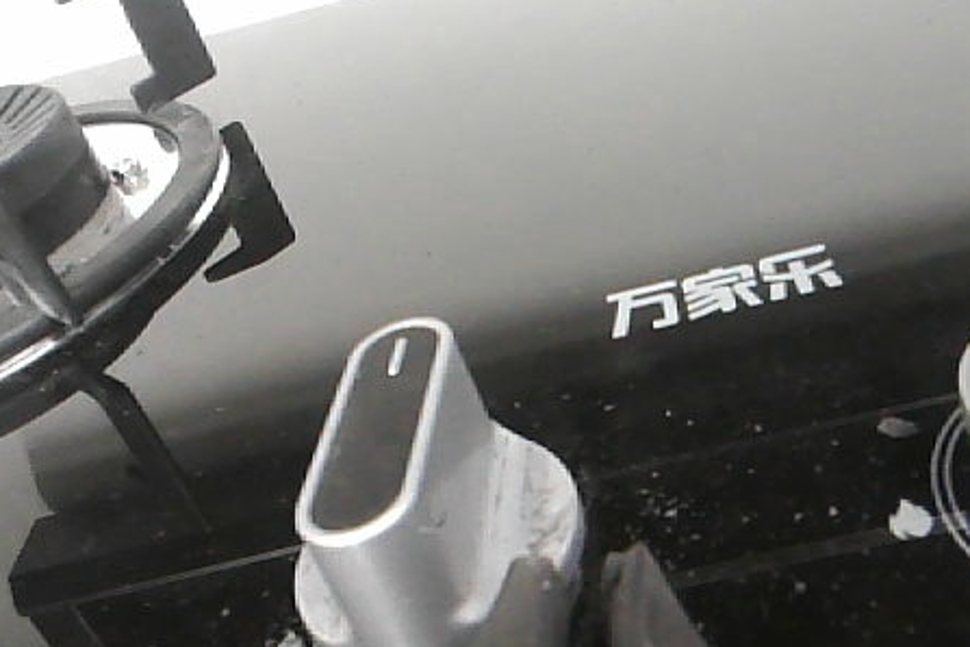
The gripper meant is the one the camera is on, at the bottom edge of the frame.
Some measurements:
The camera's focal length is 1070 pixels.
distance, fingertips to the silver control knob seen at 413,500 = 0.03 m
